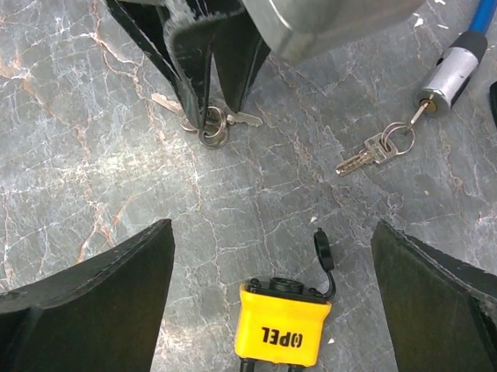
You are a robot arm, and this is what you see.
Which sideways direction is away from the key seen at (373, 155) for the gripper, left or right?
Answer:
left
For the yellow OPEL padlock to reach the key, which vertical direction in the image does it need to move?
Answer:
up
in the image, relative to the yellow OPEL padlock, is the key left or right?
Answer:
right
